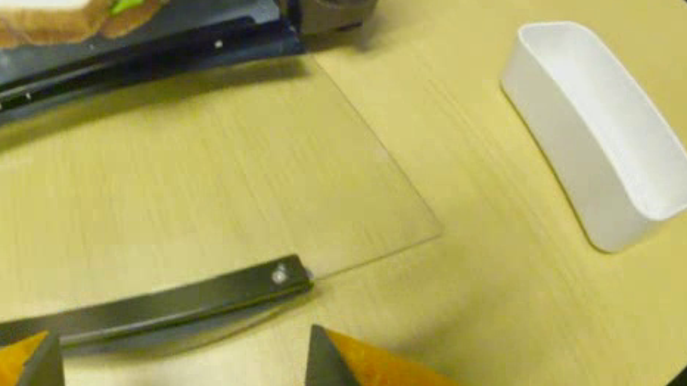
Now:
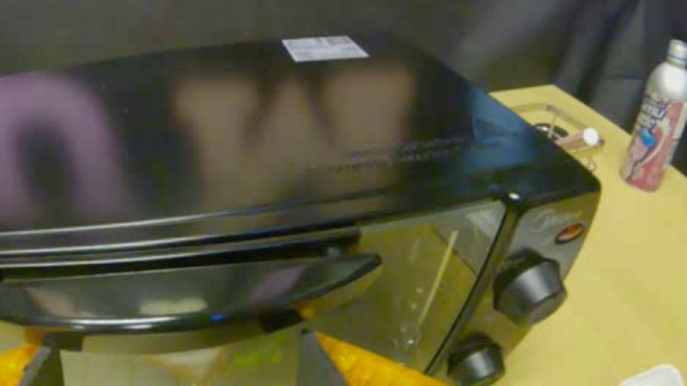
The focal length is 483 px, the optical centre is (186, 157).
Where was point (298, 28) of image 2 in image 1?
out of view
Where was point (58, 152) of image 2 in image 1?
out of view
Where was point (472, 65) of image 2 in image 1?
out of view
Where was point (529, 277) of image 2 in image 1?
out of view
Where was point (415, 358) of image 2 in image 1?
out of view
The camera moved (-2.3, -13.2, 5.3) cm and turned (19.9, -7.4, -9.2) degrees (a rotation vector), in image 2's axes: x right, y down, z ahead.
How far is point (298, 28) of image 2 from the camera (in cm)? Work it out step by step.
Match in image 1: out of view, so can't triangulate
Depth ≈ 60.4 cm
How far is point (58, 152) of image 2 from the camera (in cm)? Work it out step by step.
Match in image 1: out of view, so can't triangulate
Depth ≈ 20.3 cm
